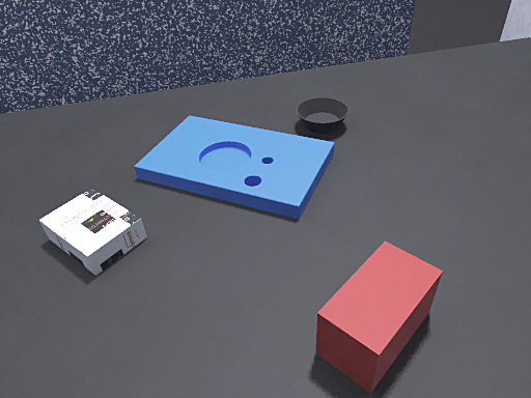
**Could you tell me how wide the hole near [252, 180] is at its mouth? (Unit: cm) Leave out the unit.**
1.5

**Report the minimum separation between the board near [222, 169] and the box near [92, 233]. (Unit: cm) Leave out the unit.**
4.4

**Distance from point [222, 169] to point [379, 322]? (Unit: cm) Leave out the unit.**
20.7

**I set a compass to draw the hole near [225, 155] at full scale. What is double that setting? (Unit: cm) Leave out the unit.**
4.7

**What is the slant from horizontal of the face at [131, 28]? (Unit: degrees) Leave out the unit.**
90

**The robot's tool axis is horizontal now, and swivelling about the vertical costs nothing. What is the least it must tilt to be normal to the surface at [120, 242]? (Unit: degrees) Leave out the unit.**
0

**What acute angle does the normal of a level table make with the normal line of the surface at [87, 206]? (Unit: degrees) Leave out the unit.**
0

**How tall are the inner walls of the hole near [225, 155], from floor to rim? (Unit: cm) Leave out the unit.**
0.7

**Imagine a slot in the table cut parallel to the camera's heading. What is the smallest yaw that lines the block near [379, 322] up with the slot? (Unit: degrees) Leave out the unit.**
45

